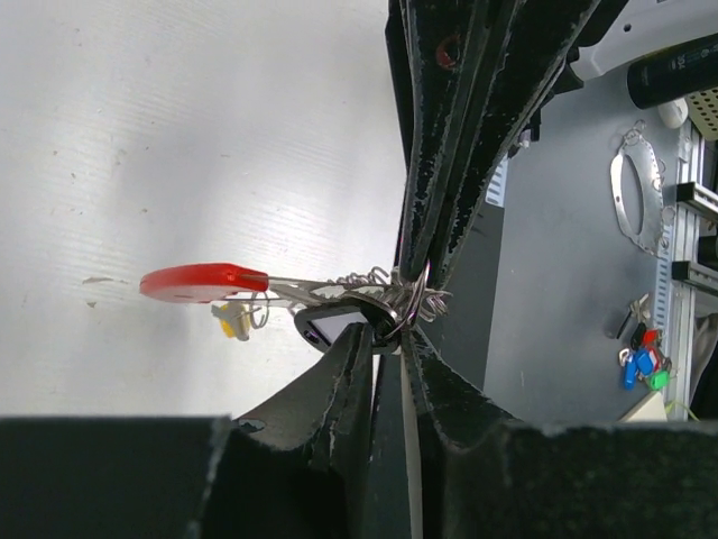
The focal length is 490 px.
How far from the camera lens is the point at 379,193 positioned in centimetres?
45.1

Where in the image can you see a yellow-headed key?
(233,321)

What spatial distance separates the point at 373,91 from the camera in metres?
0.452

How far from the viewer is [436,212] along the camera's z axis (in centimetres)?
11.0

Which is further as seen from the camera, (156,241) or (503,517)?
(156,241)

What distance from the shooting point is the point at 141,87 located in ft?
1.166

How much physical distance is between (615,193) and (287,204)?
473 mm

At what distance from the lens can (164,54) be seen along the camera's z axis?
1.194 feet

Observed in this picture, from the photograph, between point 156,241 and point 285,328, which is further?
point 285,328

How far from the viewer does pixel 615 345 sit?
627mm

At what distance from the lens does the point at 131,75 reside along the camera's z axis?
353 millimetres

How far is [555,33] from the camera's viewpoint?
0.286 feet

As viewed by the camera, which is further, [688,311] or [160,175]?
[688,311]

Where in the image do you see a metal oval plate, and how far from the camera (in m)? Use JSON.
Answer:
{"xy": [637, 199], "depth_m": 0.671}

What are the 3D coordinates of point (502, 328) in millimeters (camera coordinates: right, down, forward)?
(157, 64, 523)

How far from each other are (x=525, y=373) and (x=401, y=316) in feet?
1.489

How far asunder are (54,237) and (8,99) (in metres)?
0.089

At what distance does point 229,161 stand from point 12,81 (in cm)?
13.9

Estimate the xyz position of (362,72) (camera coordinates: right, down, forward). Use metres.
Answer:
(0.004, -0.180, 0.447)

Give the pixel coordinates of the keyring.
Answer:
[331,326]
